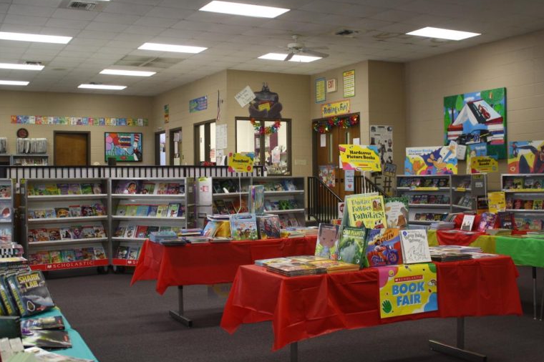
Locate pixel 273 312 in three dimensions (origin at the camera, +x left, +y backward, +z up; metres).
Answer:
(-0.01, -3.67, -0.82)

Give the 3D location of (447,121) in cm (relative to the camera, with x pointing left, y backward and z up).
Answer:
(-333, -1125, 114)

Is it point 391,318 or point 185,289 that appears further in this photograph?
point 185,289

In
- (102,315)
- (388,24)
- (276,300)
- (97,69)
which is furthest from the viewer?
(97,69)

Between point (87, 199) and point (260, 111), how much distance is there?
17.7ft

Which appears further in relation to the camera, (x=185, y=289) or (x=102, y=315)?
(x=185, y=289)

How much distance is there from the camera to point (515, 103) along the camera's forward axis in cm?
1006

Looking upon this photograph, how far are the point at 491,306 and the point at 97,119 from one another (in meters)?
13.7

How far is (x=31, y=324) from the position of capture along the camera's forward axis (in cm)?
271

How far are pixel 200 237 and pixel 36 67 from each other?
8.15 m

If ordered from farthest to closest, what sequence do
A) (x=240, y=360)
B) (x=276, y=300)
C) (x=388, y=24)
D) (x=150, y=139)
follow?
(x=150, y=139)
(x=388, y=24)
(x=240, y=360)
(x=276, y=300)

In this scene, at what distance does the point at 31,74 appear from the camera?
12.8 metres

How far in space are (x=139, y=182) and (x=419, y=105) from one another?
20.1 feet

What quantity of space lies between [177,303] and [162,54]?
6117 mm

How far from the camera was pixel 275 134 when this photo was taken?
1356 cm

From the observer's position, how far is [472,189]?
9879 mm

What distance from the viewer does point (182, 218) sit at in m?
8.58

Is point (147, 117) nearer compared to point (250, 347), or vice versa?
point (250, 347)

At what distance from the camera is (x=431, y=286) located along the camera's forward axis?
4073 millimetres

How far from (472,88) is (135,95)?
9.64m

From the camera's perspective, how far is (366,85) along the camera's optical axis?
470 inches

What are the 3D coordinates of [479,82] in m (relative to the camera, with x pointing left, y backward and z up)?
(-3.73, -10.66, 1.78)

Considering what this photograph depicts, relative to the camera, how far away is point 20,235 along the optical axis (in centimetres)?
859
